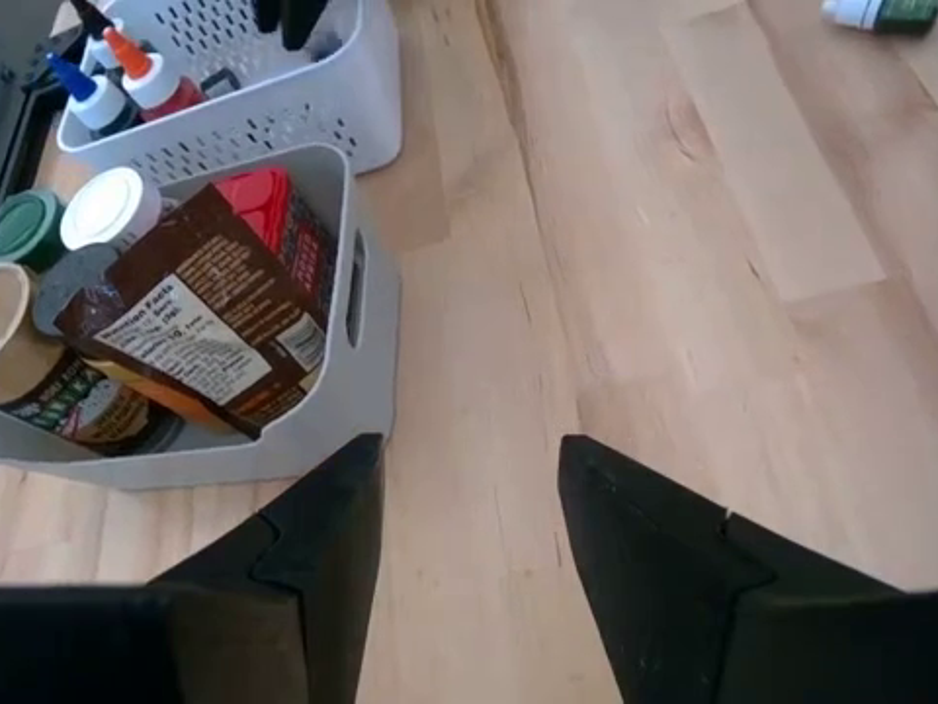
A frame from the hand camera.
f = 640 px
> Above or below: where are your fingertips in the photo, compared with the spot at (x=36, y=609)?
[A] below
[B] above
B
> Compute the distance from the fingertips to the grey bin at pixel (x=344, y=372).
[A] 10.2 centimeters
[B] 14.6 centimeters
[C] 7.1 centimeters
B
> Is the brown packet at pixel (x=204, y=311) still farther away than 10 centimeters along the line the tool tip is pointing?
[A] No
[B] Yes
B
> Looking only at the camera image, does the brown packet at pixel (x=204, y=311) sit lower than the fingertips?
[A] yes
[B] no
B
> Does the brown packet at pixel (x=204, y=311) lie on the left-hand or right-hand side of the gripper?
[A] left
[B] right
A
